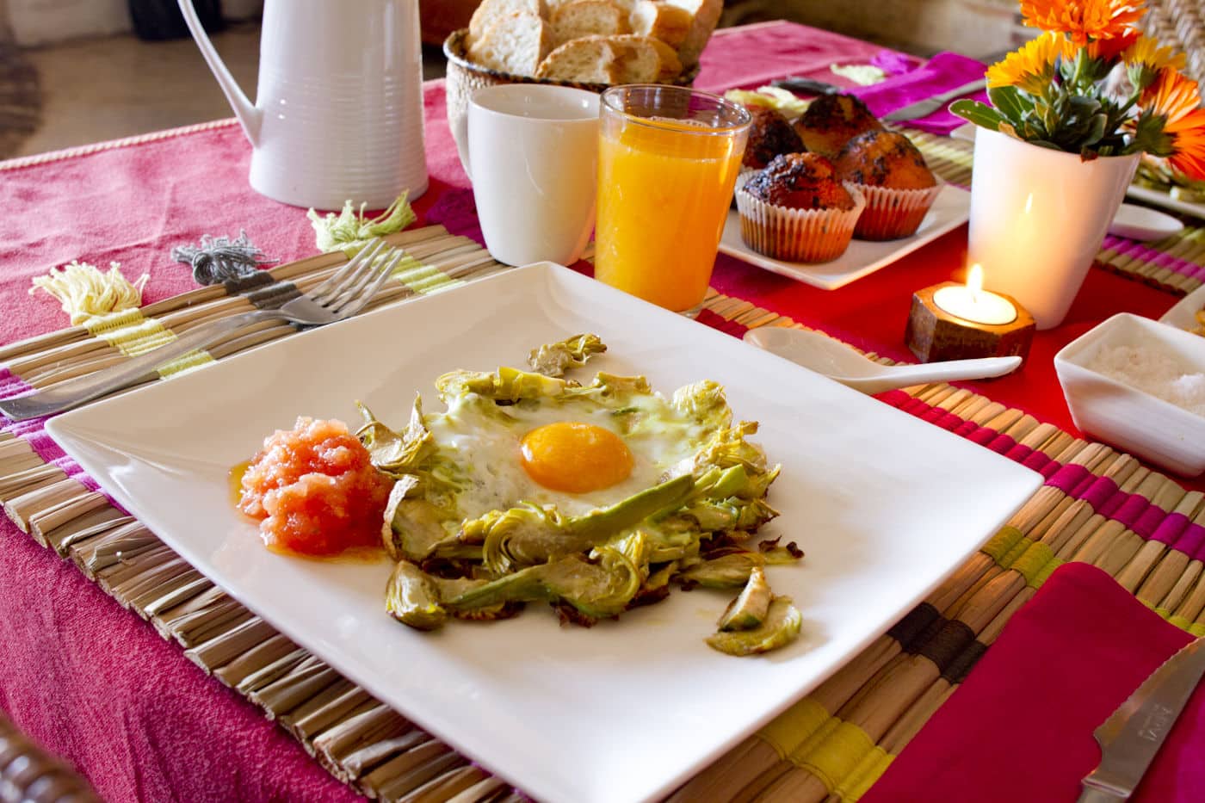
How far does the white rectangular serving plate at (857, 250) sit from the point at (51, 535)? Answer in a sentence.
I get 0.472 m.
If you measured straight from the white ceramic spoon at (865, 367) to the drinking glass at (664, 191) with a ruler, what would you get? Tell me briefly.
Close to 0.134 m.
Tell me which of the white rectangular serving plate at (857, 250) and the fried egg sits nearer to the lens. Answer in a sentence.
The fried egg sits closer.
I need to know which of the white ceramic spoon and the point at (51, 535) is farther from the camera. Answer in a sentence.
The white ceramic spoon is further.
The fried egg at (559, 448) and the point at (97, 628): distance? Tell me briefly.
About 0.183 m, straight-line.
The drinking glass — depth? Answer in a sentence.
Its depth is about 0.668 m.
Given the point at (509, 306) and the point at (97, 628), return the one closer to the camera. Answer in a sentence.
The point at (97, 628) is nearer.
